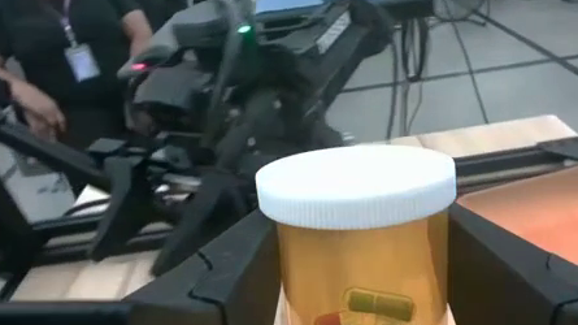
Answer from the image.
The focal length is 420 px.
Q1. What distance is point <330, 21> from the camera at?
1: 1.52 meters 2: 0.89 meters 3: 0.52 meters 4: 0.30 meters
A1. 3

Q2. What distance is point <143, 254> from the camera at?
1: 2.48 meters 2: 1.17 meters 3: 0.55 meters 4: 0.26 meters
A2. 3

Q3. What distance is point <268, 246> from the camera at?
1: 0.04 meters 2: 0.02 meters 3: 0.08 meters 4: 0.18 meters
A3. 3

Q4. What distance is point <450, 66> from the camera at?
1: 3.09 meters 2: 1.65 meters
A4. 1

